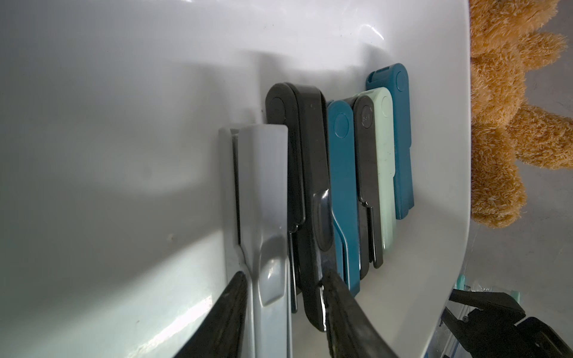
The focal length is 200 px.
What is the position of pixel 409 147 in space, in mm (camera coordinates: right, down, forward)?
(122, -22, 198)

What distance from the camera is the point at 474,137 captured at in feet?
0.860

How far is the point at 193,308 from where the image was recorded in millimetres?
106

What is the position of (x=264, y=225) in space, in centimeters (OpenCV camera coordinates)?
(-0.9, 2.2, 8.8)

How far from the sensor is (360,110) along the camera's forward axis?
140mm

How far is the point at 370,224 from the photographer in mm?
164

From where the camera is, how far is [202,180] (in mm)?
104

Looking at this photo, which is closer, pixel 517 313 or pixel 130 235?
pixel 130 235

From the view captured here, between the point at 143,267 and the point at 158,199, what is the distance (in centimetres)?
3.0

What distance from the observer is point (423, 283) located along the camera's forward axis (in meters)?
0.166

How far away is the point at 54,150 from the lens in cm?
7.1

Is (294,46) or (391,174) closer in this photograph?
(294,46)

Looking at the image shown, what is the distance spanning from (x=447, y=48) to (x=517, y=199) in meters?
0.207

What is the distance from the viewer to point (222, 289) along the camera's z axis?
11.6 centimetres

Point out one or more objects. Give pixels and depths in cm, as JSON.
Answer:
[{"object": "grey pliers", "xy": [263, 192], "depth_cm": 8.7}, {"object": "black stapler", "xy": [310, 139], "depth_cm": 10.6}]

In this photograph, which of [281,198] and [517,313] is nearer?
[281,198]

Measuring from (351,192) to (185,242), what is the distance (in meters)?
0.106

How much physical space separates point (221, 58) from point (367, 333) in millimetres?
125
